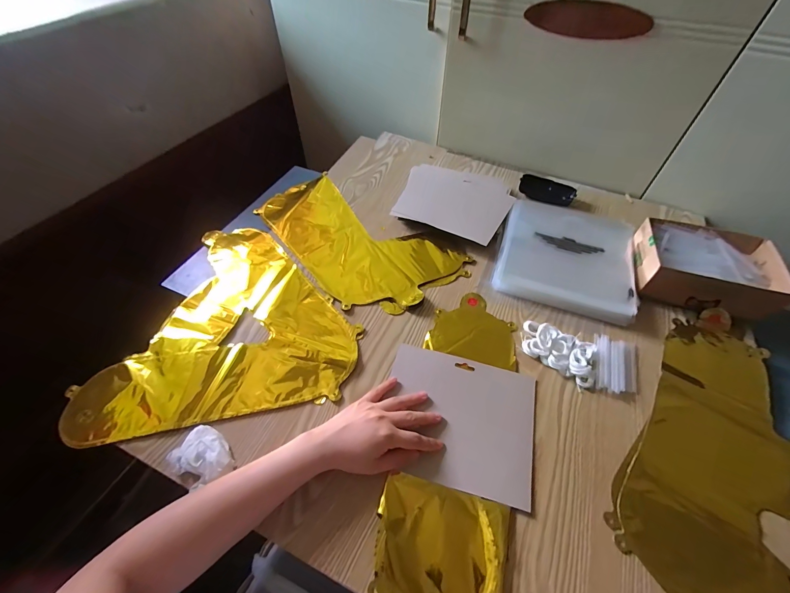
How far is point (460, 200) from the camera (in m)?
0.676
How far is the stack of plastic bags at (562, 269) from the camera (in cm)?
60.0
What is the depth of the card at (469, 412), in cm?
44.3
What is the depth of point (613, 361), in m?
0.471
